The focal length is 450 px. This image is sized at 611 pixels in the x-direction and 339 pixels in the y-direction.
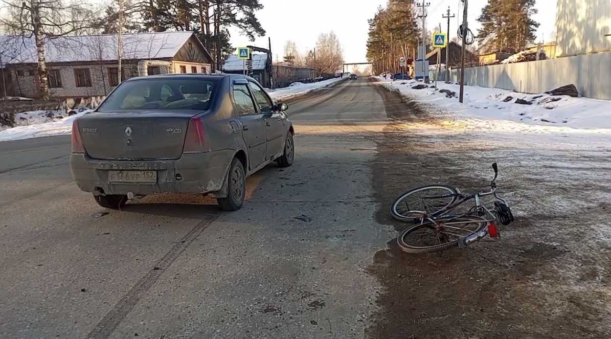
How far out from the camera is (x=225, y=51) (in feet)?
164

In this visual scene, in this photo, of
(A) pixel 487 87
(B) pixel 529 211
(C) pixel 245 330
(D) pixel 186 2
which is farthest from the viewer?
(D) pixel 186 2

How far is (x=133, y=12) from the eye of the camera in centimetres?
3322

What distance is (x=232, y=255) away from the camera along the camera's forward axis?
4.18 meters

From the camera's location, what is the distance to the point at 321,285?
358 cm

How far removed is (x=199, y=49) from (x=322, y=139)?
120ft

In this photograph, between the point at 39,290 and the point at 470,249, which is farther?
the point at 470,249

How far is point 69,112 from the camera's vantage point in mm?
23750

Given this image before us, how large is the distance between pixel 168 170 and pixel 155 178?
179 millimetres

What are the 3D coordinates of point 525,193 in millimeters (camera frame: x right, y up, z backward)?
(2923, -312, -5980)

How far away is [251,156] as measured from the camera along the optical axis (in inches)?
236

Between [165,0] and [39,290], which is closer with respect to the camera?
[39,290]

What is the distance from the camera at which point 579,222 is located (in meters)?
4.78

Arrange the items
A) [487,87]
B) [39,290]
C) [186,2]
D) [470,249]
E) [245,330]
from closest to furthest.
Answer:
[245,330] < [39,290] < [470,249] < [487,87] < [186,2]

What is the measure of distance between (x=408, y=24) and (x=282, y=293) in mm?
76133

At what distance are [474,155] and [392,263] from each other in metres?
5.75

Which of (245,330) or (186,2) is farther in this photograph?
(186,2)

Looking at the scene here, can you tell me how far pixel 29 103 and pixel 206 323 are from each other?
2633cm

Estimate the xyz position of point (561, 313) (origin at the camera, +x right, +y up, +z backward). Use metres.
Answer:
(1.73, -0.98, -3.05)

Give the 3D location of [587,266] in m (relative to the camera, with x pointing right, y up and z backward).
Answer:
(2.34, -0.80, -3.73)

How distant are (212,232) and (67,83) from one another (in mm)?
42738

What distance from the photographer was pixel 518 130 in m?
12.9

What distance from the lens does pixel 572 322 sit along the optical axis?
2.94m
